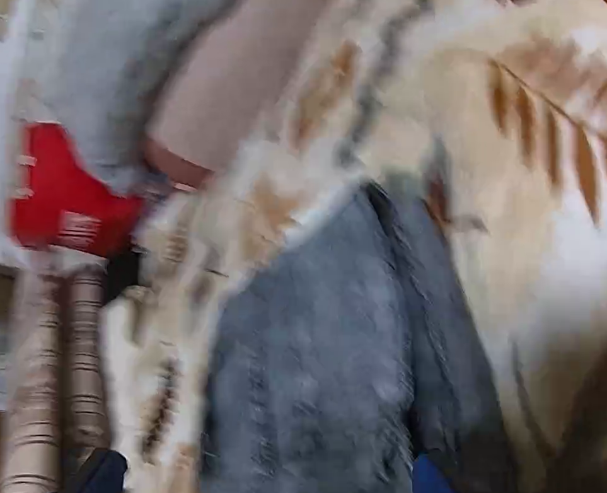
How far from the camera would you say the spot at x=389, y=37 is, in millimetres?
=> 336 millimetres.
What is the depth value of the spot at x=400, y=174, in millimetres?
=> 273 millimetres.
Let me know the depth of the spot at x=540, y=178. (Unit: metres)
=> 0.166 metres.
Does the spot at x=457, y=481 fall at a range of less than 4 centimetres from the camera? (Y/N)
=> N.
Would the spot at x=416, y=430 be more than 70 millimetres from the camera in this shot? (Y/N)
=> Y.
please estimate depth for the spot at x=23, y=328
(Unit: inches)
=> 28.0 inches.
